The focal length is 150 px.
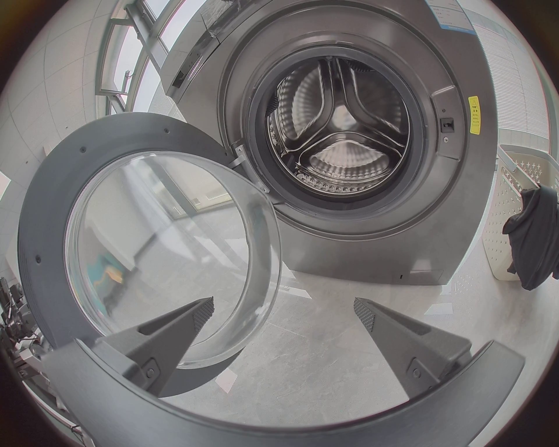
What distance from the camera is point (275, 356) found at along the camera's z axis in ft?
1.32

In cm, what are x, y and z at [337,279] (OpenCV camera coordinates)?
(21.8, 21.1, 52.8)

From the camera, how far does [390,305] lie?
1.206 ft

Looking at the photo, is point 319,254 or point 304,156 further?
point 304,156

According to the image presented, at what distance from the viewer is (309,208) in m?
0.35

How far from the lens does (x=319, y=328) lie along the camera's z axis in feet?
1.39

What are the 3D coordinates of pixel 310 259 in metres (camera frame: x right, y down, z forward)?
(0.103, 0.119, 0.493)

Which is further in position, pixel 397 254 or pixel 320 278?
pixel 320 278

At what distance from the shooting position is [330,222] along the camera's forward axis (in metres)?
0.34

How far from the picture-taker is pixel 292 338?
43.5 centimetres

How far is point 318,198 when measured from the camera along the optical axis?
1.245 feet

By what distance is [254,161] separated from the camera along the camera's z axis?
30.7cm

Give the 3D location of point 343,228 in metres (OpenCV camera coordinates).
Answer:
(0.149, 0.011, 0.339)

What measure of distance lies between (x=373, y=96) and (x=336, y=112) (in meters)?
0.12

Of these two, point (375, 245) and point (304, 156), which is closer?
point (375, 245)

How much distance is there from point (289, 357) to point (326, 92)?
83.0cm

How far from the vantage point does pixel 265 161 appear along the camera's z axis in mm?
318

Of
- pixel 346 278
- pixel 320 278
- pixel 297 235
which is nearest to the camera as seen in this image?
pixel 297 235

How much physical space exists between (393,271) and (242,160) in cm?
48.4

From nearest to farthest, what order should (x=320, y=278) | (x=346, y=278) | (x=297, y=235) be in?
1. (x=297, y=235)
2. (x=346, y=278)
3. (x=320, y=278)

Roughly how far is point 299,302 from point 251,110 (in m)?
0.60

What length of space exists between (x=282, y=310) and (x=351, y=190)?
1.589 ft

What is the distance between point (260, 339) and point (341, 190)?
57.1cm
